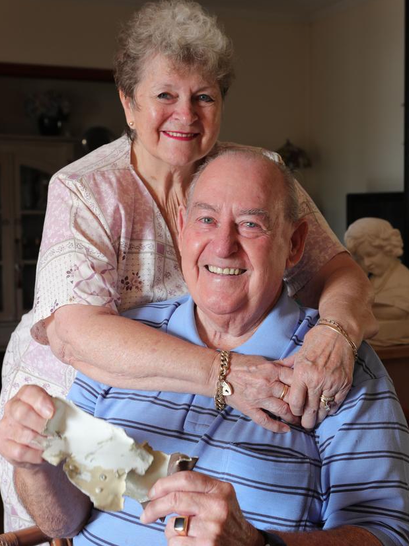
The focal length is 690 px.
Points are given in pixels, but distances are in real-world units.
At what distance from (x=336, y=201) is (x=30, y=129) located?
3.38 metres

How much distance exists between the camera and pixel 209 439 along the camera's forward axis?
129 cm

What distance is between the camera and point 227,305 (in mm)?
1353

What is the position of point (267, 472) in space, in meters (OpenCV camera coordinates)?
(0.11, 0.36, 1.24)

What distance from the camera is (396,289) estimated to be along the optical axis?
2633mm

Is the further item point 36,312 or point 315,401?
point 36,312

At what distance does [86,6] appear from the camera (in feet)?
19.2

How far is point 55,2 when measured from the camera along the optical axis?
5.76 m

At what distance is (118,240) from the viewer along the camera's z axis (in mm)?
1587

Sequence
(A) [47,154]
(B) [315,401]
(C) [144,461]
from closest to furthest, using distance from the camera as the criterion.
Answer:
(C) [144,461]
(B) [315,401]
(A) [47,154]

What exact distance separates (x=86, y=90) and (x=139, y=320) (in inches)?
244

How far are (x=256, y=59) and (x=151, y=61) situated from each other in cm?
512

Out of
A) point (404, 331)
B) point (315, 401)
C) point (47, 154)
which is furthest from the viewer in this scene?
point (47, 154)

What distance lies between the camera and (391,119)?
17.8 ft

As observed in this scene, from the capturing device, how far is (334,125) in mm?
6248

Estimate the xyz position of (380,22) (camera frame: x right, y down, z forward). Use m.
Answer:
(1.42, -2.01, 5.51)

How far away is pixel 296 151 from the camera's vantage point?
6.20 meters

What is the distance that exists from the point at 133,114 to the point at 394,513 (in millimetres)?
1074

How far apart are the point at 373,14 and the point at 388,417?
5057 mm

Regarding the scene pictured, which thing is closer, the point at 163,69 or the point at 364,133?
the point at 163,69

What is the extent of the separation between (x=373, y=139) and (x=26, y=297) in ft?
12.4

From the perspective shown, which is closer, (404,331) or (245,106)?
(404,331)

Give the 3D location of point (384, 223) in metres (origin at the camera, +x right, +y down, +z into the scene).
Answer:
(0.71, -0.19, 2.70)
